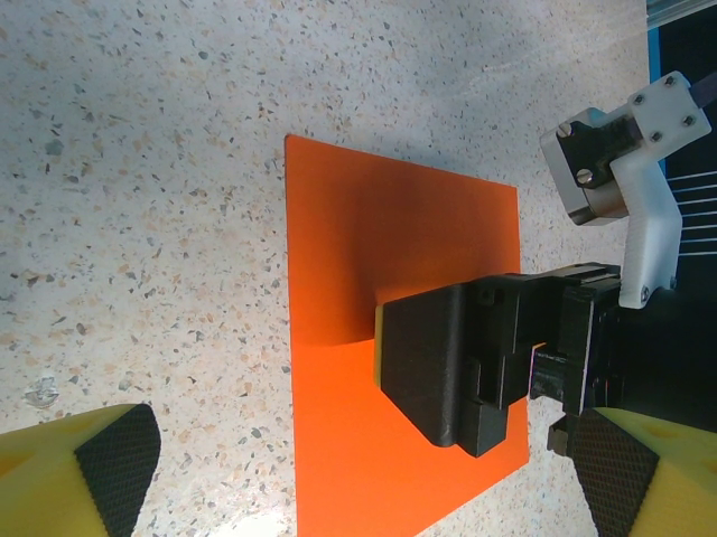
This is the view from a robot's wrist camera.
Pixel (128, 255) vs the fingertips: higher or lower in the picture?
higher
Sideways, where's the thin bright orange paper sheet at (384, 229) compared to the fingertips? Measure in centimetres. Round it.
right by 1
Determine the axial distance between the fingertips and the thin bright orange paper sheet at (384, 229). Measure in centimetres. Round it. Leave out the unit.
14
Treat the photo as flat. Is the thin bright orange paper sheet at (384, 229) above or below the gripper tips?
above
